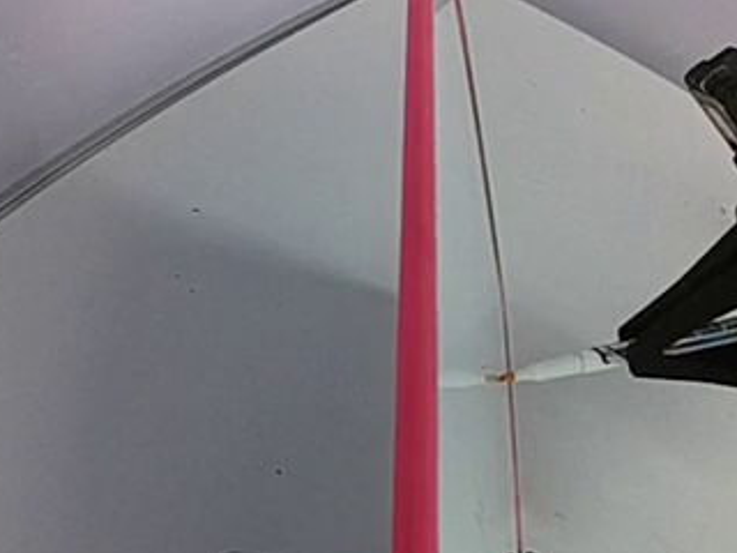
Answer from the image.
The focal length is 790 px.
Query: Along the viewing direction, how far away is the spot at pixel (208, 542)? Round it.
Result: 39cm
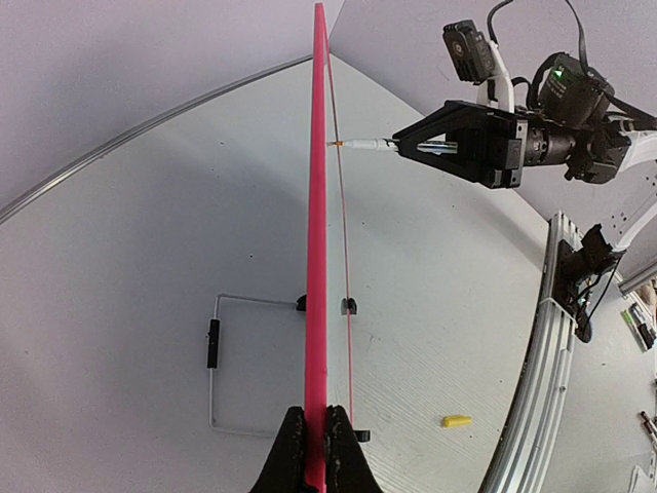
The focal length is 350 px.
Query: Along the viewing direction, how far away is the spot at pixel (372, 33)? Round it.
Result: 77cm
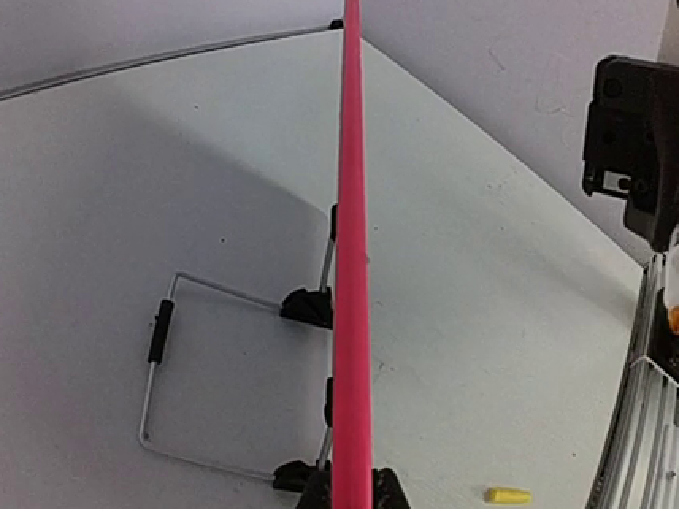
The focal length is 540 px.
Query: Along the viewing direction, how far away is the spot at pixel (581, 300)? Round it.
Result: 69cm
